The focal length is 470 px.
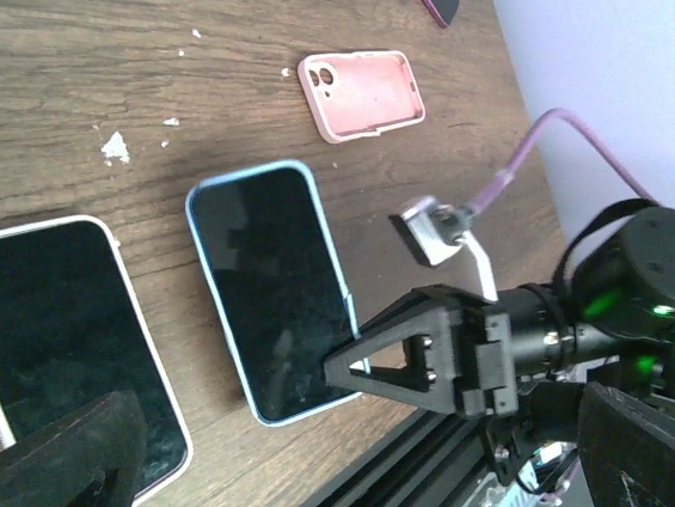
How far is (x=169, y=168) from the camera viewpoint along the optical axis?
30.2 cm

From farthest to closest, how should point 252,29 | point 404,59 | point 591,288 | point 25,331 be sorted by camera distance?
point 404,59 → point 252,29 → point 591,288 → point 25,331

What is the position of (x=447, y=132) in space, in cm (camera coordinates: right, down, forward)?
(12.7, -14.0, 53.4)

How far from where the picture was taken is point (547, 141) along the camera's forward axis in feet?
2.404

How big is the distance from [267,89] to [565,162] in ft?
1.796

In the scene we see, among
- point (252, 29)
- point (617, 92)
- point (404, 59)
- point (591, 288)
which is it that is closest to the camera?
point (591, 288)

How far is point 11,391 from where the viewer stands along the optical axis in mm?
219

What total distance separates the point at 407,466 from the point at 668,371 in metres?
0.214

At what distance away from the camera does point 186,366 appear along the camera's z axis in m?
0.286

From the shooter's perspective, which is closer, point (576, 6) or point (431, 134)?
point (431, 134)

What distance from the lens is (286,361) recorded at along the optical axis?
0.912 feet

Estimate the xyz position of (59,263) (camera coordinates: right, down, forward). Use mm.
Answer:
(-141, 5, 241)

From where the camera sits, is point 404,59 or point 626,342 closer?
point 626,342

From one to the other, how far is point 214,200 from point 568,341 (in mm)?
230

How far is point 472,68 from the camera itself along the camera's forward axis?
605 mm

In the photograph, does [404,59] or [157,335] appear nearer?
[157,335]

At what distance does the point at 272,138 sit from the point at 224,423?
0.207 m

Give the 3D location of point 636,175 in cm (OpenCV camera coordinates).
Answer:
(43.8, -11.5, 66.1)

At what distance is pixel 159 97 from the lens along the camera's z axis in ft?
1.006

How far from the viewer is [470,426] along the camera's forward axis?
1.498 ft

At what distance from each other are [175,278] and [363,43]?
1.010ft

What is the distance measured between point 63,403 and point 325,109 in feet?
0.949

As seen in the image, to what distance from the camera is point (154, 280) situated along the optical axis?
0.283 metres
